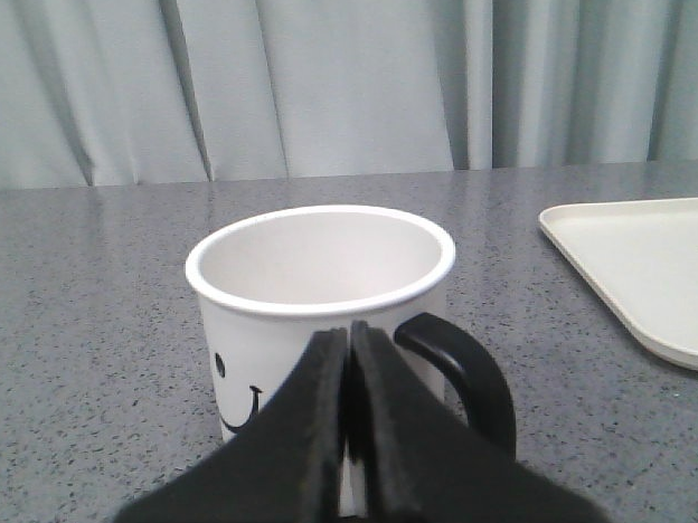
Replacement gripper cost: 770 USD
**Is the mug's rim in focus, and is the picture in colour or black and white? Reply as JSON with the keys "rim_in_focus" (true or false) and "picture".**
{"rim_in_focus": true, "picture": "colour"}

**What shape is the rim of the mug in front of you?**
Round, seen as an oval

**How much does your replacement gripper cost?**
770 USD

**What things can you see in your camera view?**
I can see a white mug with a black handle, a flat pale item with rounded corners, a grey speckled surface, a white pleated backdrop and a dark blurry shape at the bottom.

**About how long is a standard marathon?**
A standard marathon is about 42.2 kilometres long.

**Say the depth of the surface at (375, 301). Give it in cm. Format: JSON**
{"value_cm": 16.2}

